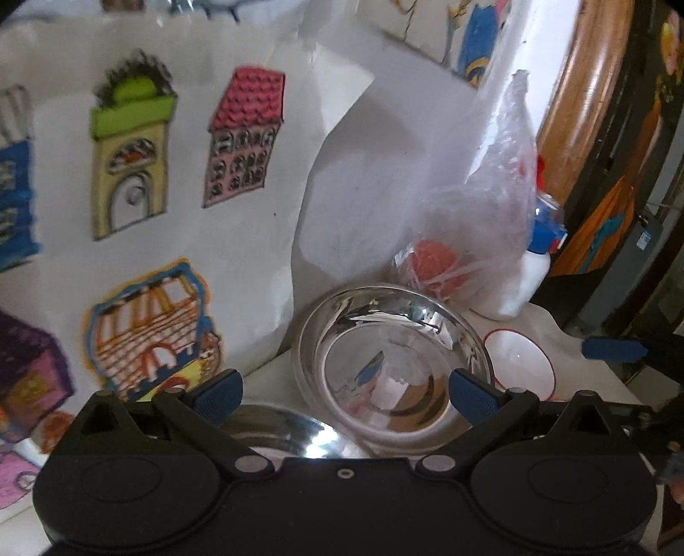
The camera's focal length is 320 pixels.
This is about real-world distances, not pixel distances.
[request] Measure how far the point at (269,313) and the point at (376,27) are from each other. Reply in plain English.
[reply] Somewhere around 7.3 in.
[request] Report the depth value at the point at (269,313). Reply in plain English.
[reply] Roughly 8.0 in from the viewpoint.
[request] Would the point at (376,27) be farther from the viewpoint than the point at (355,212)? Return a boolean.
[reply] false
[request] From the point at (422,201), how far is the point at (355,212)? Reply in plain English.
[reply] Somewhere around 4.0 in.
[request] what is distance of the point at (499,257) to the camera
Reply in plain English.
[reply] Estimated at 11.0 in.
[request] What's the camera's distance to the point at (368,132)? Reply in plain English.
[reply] Roughly 7.3 in.
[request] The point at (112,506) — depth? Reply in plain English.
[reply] Approximately 1.4 in.
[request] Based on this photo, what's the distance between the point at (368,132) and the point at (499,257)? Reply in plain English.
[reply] I'd say 6.9 in.
